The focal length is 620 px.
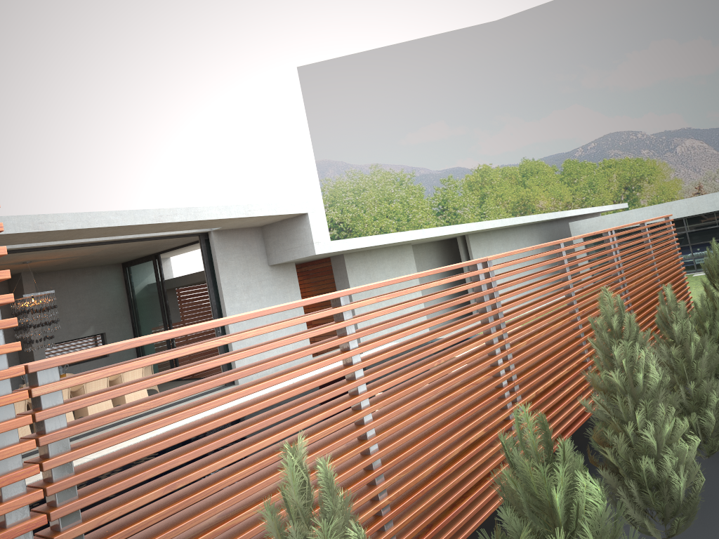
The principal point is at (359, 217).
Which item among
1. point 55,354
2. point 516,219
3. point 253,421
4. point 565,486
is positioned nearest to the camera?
point 253,421

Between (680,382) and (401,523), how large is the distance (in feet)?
12.6

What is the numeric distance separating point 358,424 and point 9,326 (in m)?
2.03

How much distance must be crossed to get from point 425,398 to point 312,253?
31.1 feet

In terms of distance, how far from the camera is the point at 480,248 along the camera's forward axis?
73.7 ft

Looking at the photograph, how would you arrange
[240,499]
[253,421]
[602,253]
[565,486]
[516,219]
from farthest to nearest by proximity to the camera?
[516,219]
[602,253]
[565,486]
[253,421]
[240,499]

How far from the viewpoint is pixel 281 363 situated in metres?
3.11

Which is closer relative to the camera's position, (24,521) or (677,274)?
(24,521)

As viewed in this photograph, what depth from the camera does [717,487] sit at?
664cm

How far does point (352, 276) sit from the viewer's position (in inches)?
649

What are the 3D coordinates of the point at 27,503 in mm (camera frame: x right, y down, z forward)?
(-1122, 968, 2098)

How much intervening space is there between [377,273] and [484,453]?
42.2ft

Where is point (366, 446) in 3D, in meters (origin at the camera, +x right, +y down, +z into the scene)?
(0.04, 1.28, 3.47)

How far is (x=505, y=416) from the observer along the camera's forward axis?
478 cm

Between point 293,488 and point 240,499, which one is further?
point 240,499

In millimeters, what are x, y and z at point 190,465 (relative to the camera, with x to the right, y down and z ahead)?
(-745, 1095, 2737)

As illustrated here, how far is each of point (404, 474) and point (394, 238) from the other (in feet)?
39.7

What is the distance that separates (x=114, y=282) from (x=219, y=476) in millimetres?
14818

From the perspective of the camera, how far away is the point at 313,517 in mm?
2111

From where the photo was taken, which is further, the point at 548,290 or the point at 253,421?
the point at 548,290

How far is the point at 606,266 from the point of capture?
7442 millimetres

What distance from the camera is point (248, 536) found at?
2.75m

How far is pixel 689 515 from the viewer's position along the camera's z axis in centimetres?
468
